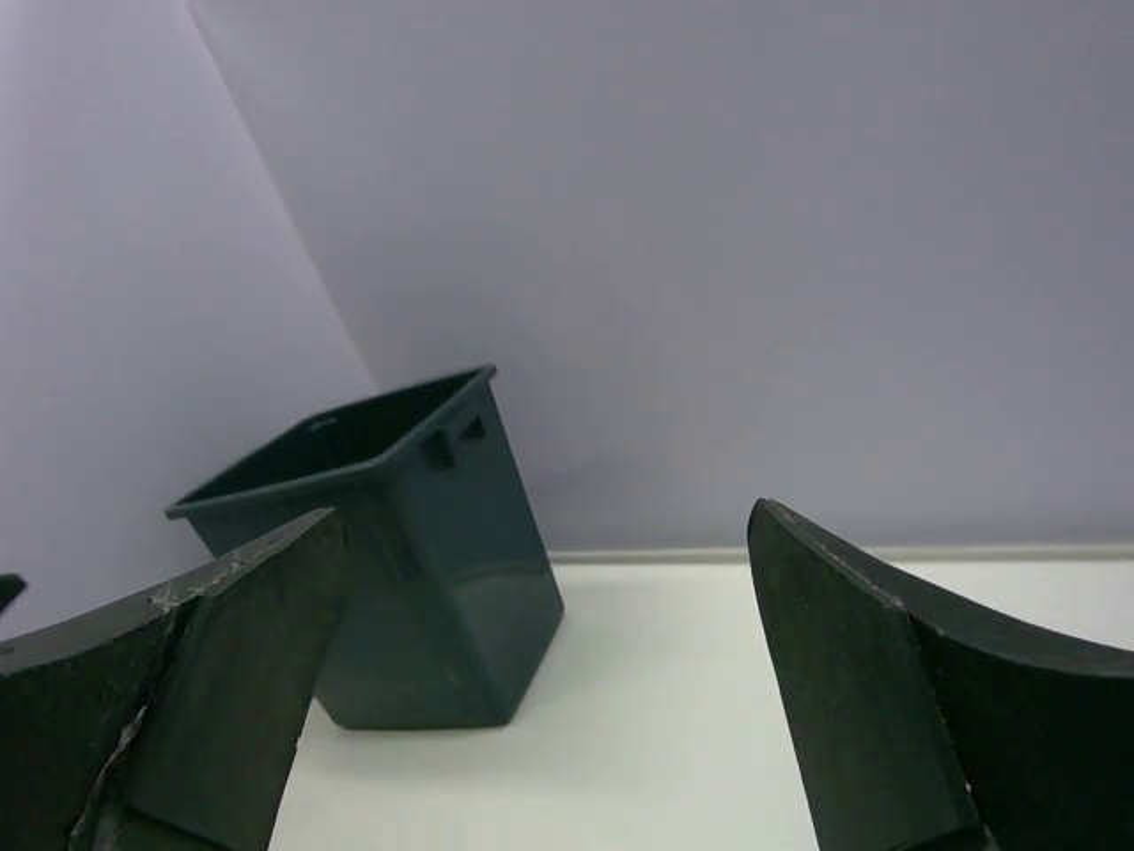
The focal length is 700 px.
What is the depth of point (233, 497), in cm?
69.5
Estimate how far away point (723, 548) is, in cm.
92.9
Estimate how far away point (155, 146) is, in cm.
87.5
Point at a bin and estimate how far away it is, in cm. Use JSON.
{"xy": [454, 607], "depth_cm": 69.9}
